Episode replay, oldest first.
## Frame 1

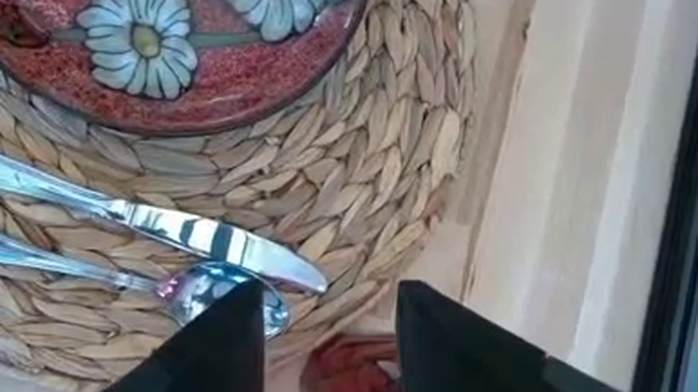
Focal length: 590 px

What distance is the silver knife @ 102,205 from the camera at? It's roughly 0.269 m from the lens.
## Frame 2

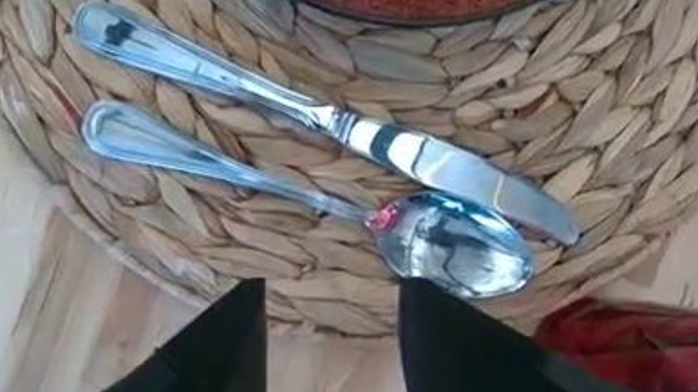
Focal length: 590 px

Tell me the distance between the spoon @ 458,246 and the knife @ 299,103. About 0.083 m.
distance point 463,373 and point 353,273 Best guess: 0.161 m.
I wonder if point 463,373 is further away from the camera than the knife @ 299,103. No.
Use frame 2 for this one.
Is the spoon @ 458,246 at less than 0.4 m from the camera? Yes.
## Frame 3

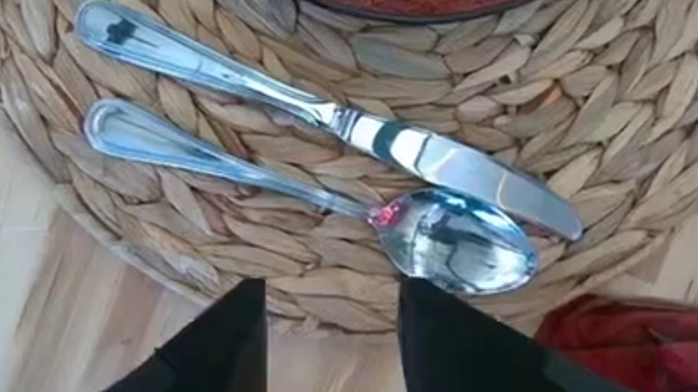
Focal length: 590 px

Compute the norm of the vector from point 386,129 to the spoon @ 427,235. Roughly 0.047 m.
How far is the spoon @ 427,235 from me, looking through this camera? About 0.219 m.
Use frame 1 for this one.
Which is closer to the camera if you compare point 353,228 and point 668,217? Point 353,228 is closest.
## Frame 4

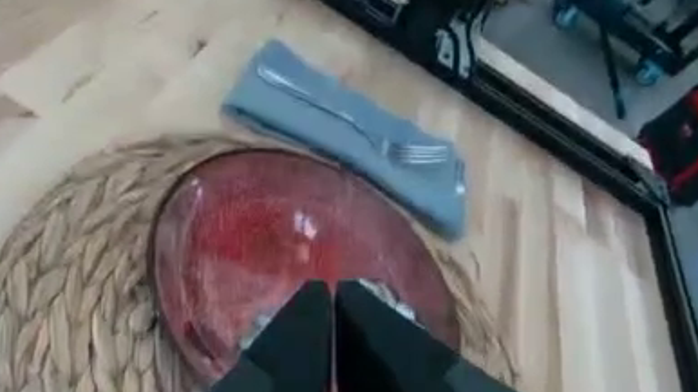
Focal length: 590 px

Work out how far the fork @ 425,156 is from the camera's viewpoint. That's 0.533 m.
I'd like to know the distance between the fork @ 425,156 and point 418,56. They're about 0.177 m apart.
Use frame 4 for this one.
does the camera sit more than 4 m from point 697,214 No.
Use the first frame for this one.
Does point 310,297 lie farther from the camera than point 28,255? Yes.
